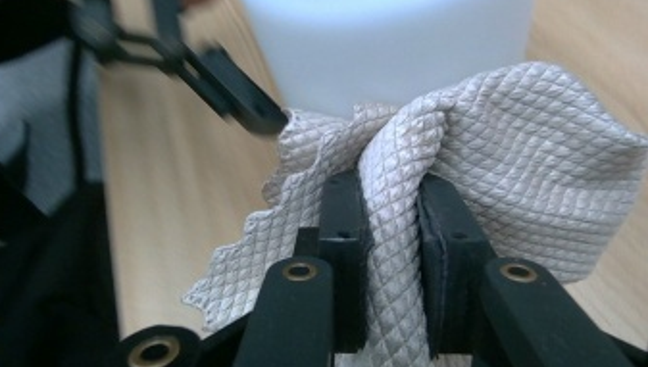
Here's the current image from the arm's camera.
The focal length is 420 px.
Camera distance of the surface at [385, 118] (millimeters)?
Around 102 mm.
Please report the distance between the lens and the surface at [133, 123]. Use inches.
It's roughly 11.2 in from the lens.
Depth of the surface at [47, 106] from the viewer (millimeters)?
I'd say 1538 mm.
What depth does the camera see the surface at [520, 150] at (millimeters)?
Somewhere near 105 mm.
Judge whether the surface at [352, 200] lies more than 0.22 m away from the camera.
no
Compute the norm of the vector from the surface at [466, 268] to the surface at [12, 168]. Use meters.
I'd say 1.641 m.
